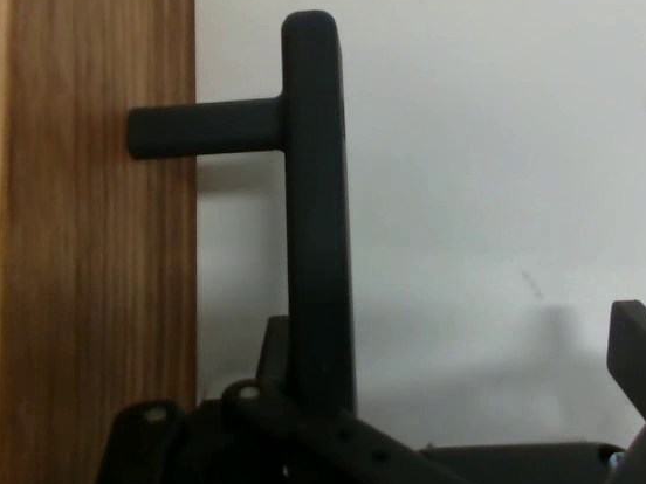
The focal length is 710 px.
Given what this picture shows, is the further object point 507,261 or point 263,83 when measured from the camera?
point 263,83

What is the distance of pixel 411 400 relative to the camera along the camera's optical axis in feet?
0.749

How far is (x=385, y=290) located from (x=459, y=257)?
0.088ft

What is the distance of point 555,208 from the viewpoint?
233mm

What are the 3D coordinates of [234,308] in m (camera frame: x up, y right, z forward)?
(-0.023, -0.030, 0.241)

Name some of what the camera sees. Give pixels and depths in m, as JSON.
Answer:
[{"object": "handle", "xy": [315, 200], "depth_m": 0.167}]

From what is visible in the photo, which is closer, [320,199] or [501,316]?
[320,199]

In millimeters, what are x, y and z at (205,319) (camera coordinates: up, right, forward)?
(-27, -40, 242)

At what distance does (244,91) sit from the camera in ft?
0.851

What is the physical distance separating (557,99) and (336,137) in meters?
0.106

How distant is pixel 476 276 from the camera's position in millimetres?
233

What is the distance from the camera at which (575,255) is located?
0.228m

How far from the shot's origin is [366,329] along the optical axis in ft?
0.775

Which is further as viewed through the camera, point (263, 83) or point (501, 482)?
point (263, 83)

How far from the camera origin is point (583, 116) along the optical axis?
0.778 feet

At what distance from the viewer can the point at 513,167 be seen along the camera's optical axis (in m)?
0.238

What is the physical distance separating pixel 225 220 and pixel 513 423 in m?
0.117
